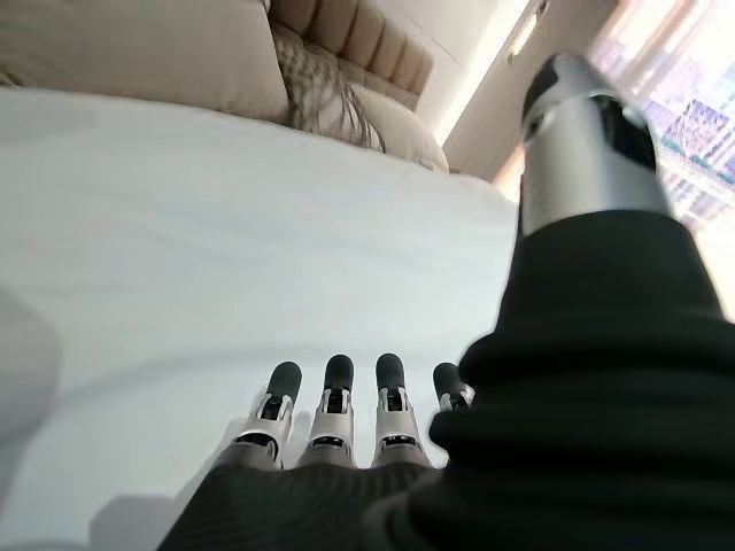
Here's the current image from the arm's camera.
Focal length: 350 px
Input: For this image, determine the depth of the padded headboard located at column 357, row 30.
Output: 129.7 cm
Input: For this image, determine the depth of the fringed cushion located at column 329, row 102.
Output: 97.6 cm
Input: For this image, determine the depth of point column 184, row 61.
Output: 69.1 cm
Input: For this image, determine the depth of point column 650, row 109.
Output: 199.1 cm
